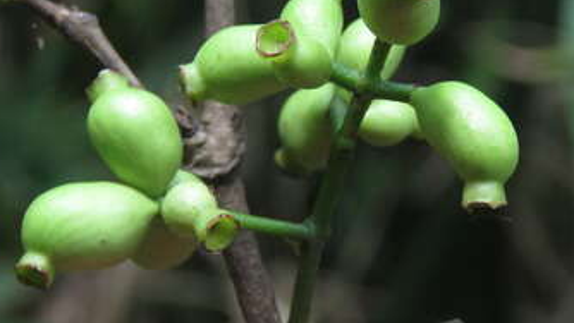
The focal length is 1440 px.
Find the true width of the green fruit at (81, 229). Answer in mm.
7 millimetres.
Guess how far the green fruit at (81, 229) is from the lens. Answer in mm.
118 millimetres.
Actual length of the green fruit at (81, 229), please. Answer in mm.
13 millimetres.
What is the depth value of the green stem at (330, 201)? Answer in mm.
118 millimetres.
